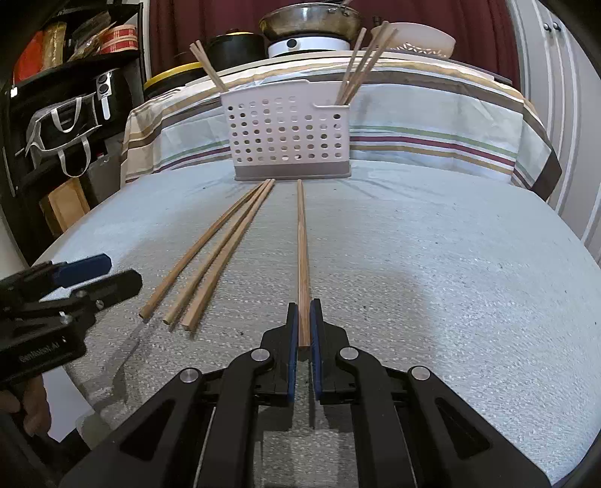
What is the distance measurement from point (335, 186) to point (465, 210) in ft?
0.564

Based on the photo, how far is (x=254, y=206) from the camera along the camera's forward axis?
0.840ft

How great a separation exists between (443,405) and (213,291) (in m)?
0.157

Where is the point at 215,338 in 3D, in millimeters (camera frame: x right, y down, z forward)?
(-54, 53, 128)

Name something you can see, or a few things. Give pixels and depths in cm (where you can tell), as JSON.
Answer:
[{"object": "pale perforated utensil holder", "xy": [285, 131], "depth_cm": 28.9}, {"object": "grey mat", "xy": [431, 262], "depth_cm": 16.2}, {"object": "white bowl", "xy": [417, 38]}, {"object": "metal pan", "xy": [308, 20]}, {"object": "striped cloth", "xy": [431, 124], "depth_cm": 37.3}, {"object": "white round appliance", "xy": [308, 47]}]

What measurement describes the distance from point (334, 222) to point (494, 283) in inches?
6.22

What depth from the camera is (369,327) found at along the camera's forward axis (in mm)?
127

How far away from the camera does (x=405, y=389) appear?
0.063 meters

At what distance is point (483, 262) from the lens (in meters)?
0.155

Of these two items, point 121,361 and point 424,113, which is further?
point 424,113

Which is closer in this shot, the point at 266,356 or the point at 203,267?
the point at 266,356

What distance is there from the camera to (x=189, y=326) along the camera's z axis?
0.420ft

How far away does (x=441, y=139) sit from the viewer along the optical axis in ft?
1.258

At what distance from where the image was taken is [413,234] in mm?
194

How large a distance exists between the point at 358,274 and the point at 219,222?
0.506ft

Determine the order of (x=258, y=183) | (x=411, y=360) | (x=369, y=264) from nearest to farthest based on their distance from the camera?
(x=411, y=360)
(x=369, y=264)
(x=258, y=183)

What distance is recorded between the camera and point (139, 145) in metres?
0.624

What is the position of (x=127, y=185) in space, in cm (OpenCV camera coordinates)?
(-49.2, -19.0, 48.7)
